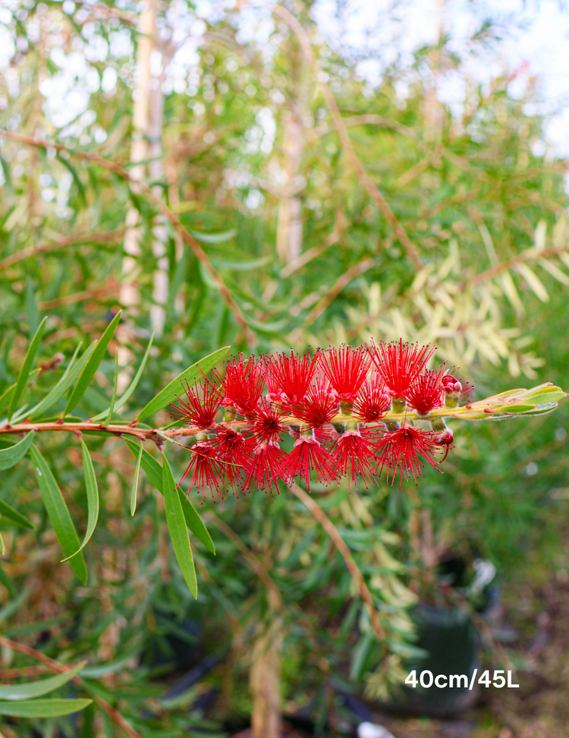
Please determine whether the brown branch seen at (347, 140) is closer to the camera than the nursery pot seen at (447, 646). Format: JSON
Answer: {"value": true}
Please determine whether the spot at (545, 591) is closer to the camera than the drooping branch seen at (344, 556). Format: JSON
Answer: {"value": false}
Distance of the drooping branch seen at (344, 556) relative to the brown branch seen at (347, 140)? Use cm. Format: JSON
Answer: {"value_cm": 59.1}
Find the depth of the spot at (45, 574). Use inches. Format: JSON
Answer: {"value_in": 48.7}
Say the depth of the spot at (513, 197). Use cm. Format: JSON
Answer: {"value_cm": 108.5}
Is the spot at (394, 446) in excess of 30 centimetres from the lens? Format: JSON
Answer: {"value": true}
